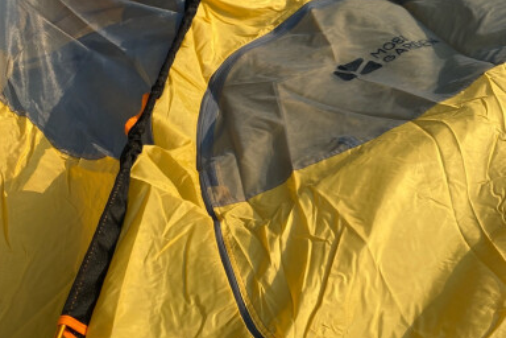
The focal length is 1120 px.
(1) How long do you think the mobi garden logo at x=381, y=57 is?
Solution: 0.24 m
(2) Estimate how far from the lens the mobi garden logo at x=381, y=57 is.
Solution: 2.45 m
